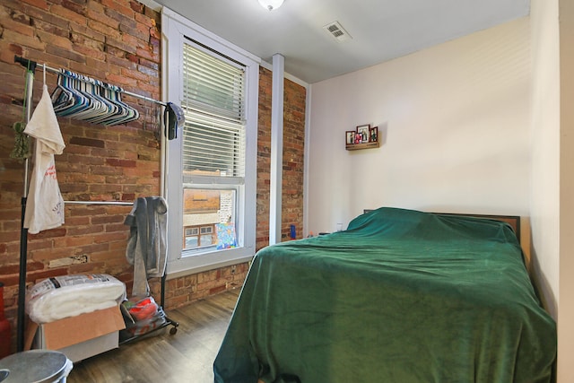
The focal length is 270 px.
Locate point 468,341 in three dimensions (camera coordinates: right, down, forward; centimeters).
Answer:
(69, 57, 102)

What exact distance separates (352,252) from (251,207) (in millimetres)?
1822

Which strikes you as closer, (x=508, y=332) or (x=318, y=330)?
(x=508, y=332)

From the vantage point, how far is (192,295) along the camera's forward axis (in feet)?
9.16

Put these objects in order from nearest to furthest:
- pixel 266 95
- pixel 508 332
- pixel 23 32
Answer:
pixel 508 332, pixel 23 32, pixel 266 95

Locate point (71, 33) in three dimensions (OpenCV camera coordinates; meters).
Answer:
(-1.62, -1.18, 2.01)

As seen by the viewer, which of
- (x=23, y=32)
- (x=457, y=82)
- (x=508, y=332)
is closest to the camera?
(x=508, y=332)

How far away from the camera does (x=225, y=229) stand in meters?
3.23

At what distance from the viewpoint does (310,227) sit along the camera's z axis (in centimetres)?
414

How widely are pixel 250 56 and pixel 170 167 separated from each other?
174 cm

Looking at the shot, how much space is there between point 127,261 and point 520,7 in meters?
4.05

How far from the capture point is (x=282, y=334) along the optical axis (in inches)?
61.3

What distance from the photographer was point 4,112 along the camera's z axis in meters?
1.74

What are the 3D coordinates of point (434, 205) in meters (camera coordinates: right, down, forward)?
(1.67, 0.16, 3.02)

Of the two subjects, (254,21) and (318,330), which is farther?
(254,21)

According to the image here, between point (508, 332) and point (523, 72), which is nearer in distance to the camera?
point (508, 332)

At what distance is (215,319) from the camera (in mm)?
2434

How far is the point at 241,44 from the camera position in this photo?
310cm

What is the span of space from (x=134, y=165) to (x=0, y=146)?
80 centimetres

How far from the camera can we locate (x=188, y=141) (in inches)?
110

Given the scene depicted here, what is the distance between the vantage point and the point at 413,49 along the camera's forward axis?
3.15m

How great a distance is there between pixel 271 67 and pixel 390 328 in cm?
335

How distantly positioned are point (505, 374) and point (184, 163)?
272 centimetres
